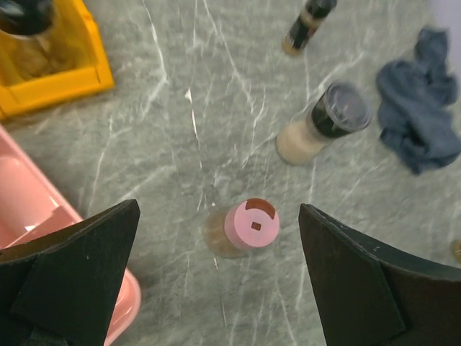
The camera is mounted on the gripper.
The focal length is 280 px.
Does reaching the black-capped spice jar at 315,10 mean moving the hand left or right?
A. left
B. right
B.
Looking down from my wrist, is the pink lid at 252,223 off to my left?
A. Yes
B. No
B.
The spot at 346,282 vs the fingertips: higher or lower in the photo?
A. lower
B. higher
A.
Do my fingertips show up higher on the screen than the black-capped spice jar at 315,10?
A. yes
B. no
B.
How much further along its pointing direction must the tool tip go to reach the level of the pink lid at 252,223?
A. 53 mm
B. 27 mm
A.
